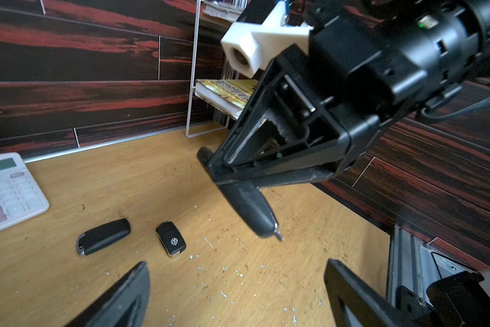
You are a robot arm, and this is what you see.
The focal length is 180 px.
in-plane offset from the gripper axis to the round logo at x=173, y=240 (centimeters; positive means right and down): (-11, 17)
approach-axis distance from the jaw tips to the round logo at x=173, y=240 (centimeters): 17
